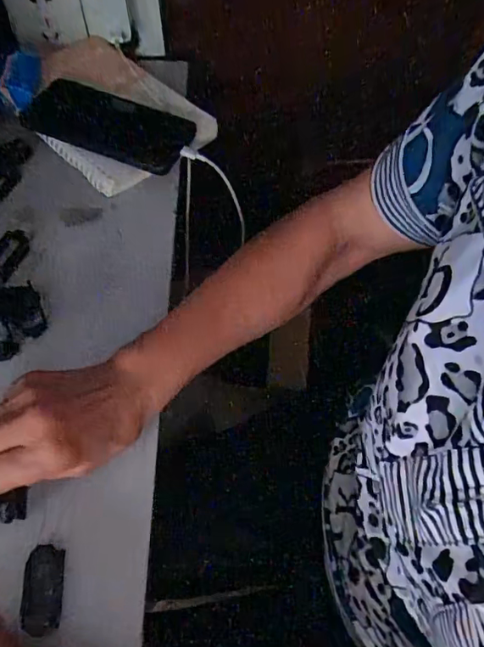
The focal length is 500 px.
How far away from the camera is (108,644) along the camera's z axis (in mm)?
284

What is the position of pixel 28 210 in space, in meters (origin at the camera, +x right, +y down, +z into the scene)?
(-0.197, -0.103, 0.460)

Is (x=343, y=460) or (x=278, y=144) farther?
(x=278, y=144)

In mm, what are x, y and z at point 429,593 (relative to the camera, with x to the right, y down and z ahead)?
(92, 132, 237)

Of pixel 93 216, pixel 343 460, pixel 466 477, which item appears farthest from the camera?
pixel 93 216

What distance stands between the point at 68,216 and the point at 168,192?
9.9 centimetres

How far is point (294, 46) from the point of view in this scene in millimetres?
429

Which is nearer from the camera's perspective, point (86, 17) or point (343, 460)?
point (343, 460)

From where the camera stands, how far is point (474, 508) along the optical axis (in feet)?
0.721

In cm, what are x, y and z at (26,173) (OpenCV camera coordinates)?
(-20.6, -14.2, 48.0)

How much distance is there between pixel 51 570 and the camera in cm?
29.9

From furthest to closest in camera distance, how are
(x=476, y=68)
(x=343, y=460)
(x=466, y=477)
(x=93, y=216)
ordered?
(x=93, y=216)
(x=343, y=460)
(x=476, y=68)
(x=466, y=477)

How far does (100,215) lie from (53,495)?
26.1 cm

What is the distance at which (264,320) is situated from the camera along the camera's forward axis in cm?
40.0

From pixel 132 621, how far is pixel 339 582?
0.167 metres

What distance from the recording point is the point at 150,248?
48.2cm

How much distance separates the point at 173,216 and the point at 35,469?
29.5cm

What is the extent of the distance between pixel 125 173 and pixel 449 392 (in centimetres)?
36.6

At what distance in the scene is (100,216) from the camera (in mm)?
470

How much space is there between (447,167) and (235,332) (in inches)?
7.00

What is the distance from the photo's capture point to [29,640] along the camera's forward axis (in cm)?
27.1

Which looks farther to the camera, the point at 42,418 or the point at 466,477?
the point at 42,418

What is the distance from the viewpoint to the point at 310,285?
40.4 centimetres
